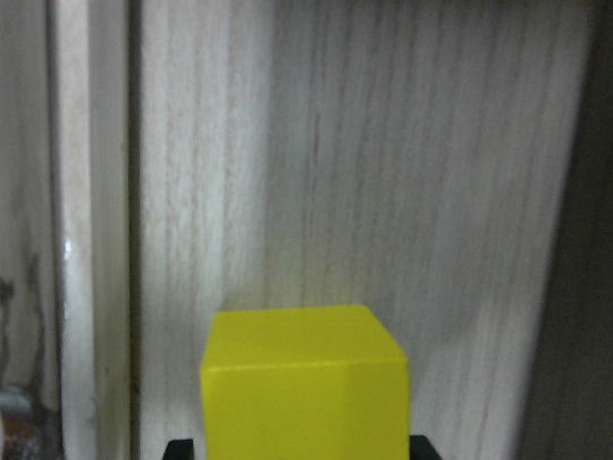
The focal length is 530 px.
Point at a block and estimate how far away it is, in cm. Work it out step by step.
Pixel: (304, 421)
Edges: (203, 425), (409, 425)
Apparent size = 409 - 203 = 206 px
Real size ≈ 4.9 cm
Depth = focal length × real size / apparent size = 530 × 4.9 / 206 = 12.6 cm
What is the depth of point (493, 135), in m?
0.16
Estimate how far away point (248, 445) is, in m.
0.13
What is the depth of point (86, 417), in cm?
13.4
